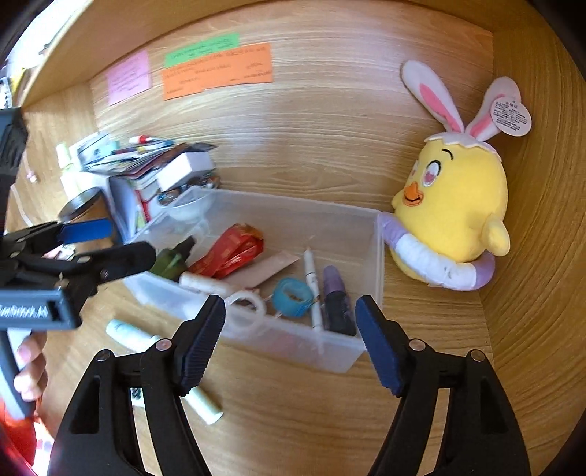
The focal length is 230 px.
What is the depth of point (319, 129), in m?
0.295
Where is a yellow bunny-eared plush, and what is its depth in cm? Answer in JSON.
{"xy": [452, 199], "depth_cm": 16.4}
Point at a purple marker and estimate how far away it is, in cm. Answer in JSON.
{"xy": [336, 303], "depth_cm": 20.8}
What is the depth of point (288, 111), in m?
0.288
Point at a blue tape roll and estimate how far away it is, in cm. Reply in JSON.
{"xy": [292, 298], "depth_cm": 21.3}
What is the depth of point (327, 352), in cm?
15.2
